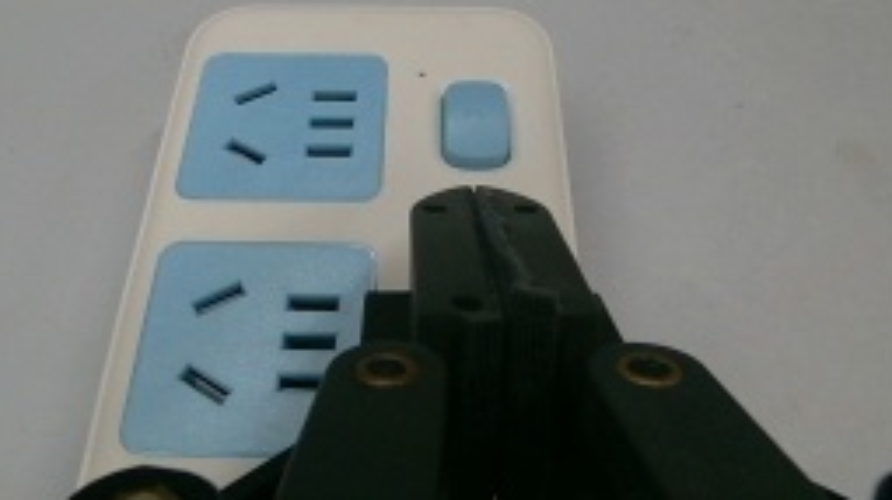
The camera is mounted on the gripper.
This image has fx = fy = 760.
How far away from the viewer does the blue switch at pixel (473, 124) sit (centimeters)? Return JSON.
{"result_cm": 12.9}

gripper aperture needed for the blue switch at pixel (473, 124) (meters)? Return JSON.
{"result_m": 0.011}

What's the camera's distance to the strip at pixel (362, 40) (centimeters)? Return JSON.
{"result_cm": 14.3}

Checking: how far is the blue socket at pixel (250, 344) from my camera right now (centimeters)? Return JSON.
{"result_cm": 11.0}

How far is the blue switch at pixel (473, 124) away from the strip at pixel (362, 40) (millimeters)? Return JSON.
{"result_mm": 30}

